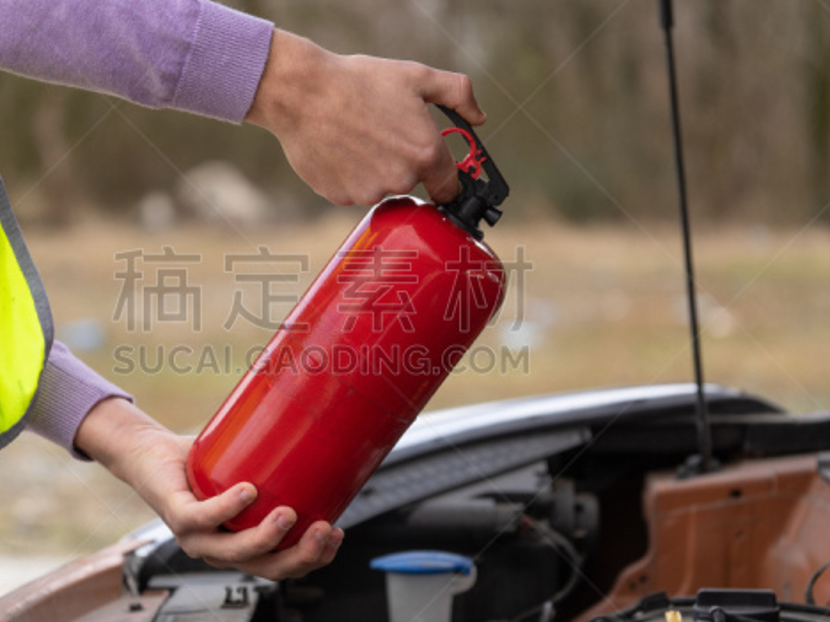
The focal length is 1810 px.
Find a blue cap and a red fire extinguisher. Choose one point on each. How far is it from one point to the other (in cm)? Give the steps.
Blue cap: at (422, 564), depth ≈ 126.6 cm
Red fire extinguisher: at (359, 351), depth ≈ 103.9 cm
Gap in the image plane ≈ 16.2 cm
Depth gap = 126.6 - 103.9 = 22.7 cm
Distance = √(gap in the image plane² + depth gap²) = √(16.2² + 22.7²) = 27.9 cm
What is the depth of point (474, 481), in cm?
140.1
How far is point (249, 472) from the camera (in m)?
1.04
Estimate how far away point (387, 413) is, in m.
1.05
